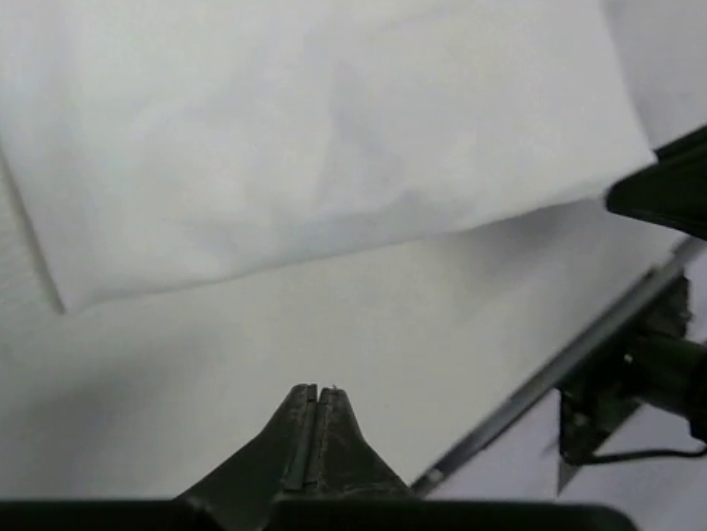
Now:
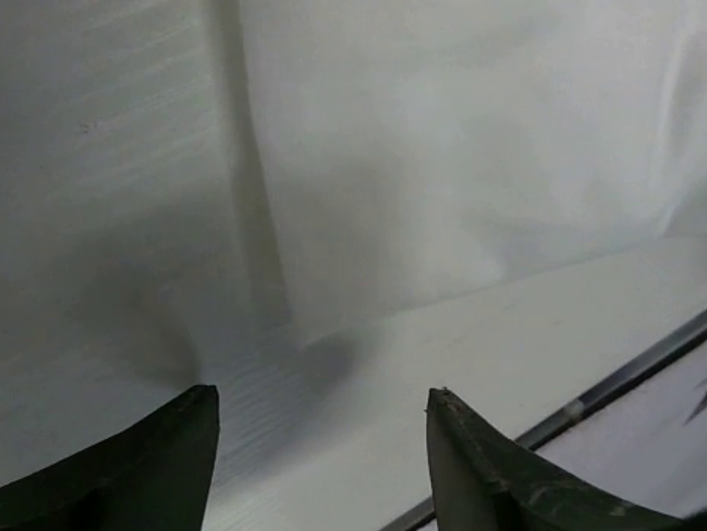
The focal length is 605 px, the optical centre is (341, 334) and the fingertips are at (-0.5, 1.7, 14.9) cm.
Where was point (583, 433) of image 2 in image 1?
[447, 497]
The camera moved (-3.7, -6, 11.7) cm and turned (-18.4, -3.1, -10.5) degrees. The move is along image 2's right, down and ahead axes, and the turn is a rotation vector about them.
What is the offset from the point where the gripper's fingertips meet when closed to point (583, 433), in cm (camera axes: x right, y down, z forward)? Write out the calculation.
Same point in image 1: (447, 497)
Lens distortion: small
Corrected for the turn = (447, 497) rotated by (18.4, 3.1, 10.5) degrees = (463, 319)
Shift in x = 463 - 583 = -120 px
Pixels from centre = 463 - 341 = 122 px
Depth = (focal length · move right - pixels from centre · move ahead) / shift = (605 · (-3.7) - 122 · 11.7) / (-120) = (-2238.5 - 1427.4) / (-120) = -3665.9 / (-120) = 30.5 cm
Right of the camera ≈ 12.4 cm
Down from the camera ≈ 5.1 cm
From the fingertips = (right, down, depth) - fingertips = (12.4, 5.1, 30.5) - (-0.5, 1.7, 14.9) = (12.9, 3.4, 15.6) cm
Between the fingers? no
